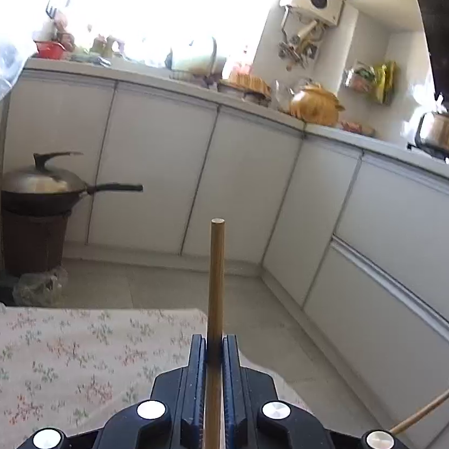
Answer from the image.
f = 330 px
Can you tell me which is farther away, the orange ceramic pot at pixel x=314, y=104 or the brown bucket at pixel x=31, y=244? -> The orange ceramic pot.
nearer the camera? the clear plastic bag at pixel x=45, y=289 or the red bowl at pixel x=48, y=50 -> The clear plastic bag.
